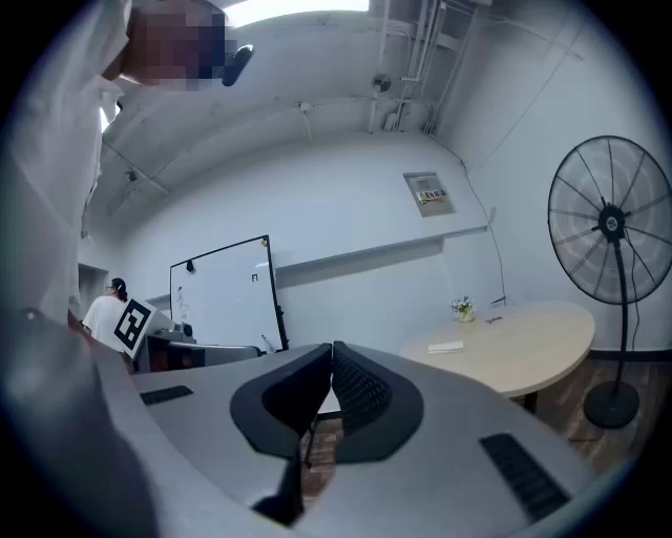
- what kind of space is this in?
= It's an indoor room with white walls, exposed ceiling pipes and a wood-look floor.
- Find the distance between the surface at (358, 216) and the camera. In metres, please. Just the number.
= 1.4
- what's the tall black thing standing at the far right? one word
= Fan
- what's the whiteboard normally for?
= It's for writing or drawing with dry-erase markers that can be wiped off.
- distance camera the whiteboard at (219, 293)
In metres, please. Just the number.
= 1.1
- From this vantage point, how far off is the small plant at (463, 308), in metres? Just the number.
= 0.9
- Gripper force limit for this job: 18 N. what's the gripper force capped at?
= The gripper force is capped at 18 N.
